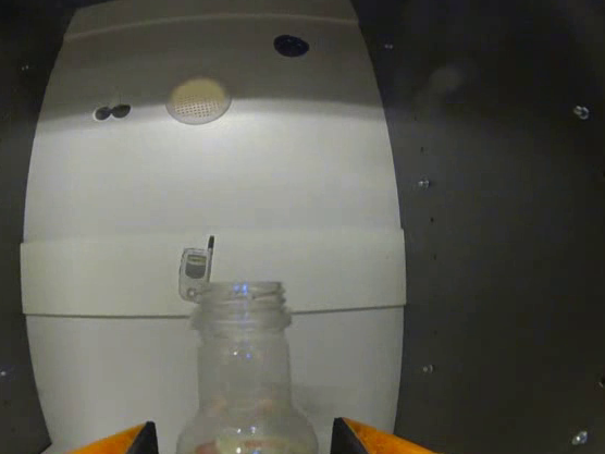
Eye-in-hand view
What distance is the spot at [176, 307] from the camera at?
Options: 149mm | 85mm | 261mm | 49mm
261mm
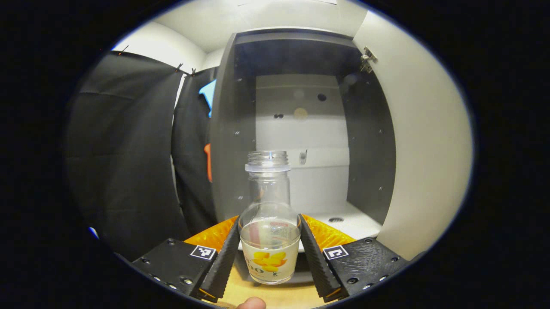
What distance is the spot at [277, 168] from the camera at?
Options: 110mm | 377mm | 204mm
110mm
